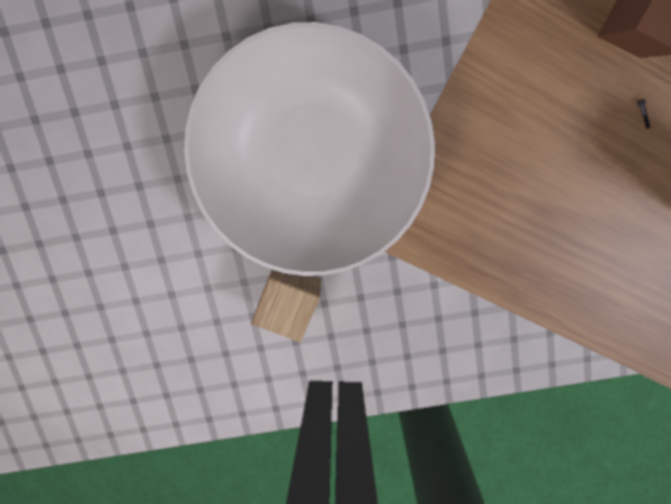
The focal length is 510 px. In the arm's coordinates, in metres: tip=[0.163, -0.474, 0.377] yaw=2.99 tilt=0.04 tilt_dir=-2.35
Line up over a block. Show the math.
Block: at (287, 303)
Where the gripper would land: (332, 181)
Offset right in the image ≈ -0.034 m
Offset up in the image ≈ -0.094 m
Image right, in the arm's axes = (cos(yaw), sin(yaw)) = (cos(2.99), sin(2.99)) = (-0.989, 0.151)
Image up, in the arm's axes = (-sin(yaw), cos(yaw)) = (-0.151, -0.989)
Move = offset right × image right + offset up × image up = -0.034 × (-0.989, 0.151) + (-0.094) × (-0.151, -0.989) = (0.048, 0.088) m
New position = tip + move = (0.163, -0.474) + (0.048, 0.088) = (0.211, -0.386) m
Length of the move = √(0.048² + 0.088²) = 0.100 m
Lined up to begin with (within 0.02 m)? 0.100 ≥ 0.02, so no
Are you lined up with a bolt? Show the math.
Bolt: at (644, 112)
Where the gripper would land: (332, 181)
Offset right in the image ≈ 0.251 m
Offset up in the image ≈ 0.065 m
Image right, in the arm's axes = (cos(yaw), sin(yaw)) = (cos(2.99), sin(2.99)) = (-0.989, 0.151)
Image up, in the arm's axes = (-sin(yaw), cos(yaw)) = (-0.151, -0.989)
Move = offset right × image right + offset up × image up = 0.251 × (-0.989, 0.151) + 0.065 × (-0.151, -0.989) = (-0.258, -0.026) m
New position = tip + move = (0.163, -0.474) + (-0.258, -0.026) = (-0.095, -0.500) m
Length of the move = √((-0.258)² + (-0.026)²) = 0.259 m
Lined up (within 0.02 m)? 0.259 ≥ 0.02, so no
